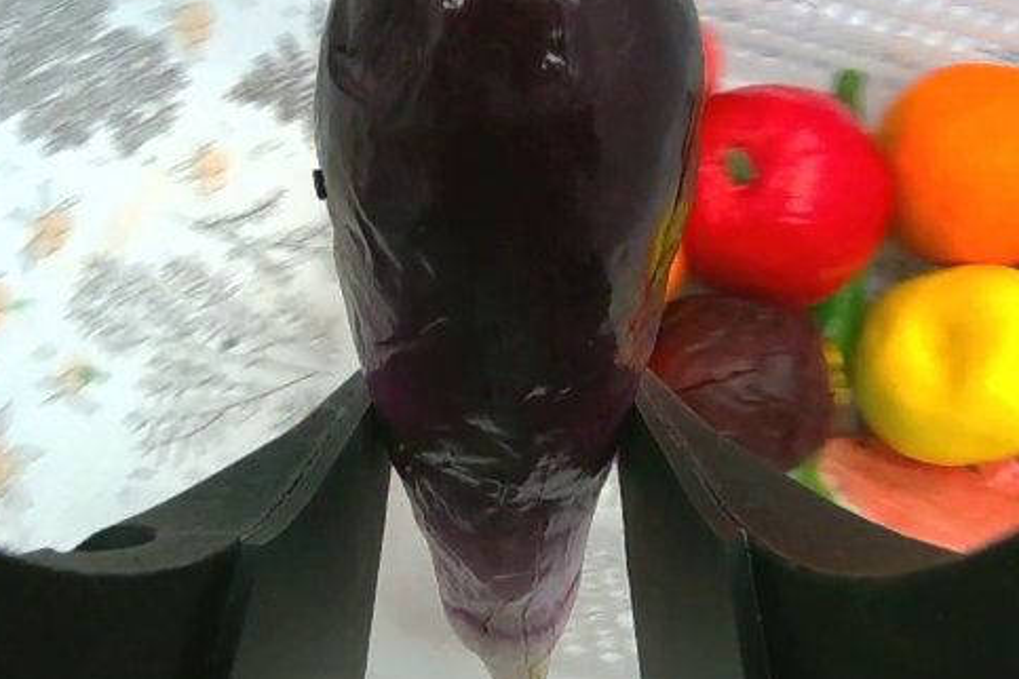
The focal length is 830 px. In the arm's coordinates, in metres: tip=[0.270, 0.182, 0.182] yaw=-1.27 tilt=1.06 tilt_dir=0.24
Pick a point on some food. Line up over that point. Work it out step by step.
Food: pixel (973, 365)
Where the gripper would land: (505, 385)
Offset right in the image ≈ 0.162 m
Offset up in the image ≈ 0.013 m
Image right, in the arm's axes = (cos(yaw), sin(yaw)) = (cos(-1.27), sin(-1.27)) = (0.296, -0.955)
Image up, in the arm's axes = (-sin(yaw), cos(yaw)) = (0.955, 0.296)
Move = offset right * image right + offset up * image up = 0.162 * (0.296, -0.955) + 0.013 * (0.955, 0.296) = (0.060, -0.151) m
Goal = tip + move = (0.270, 0.182) + (0.060, -0.151) = (0.330, 0.031) m
Length of the move = sqrt(0.060^2 + (-0.151)^2) = 0.162 m
Lined up before moving (within 0.02 m)? 0.162 >= 0.02, so no
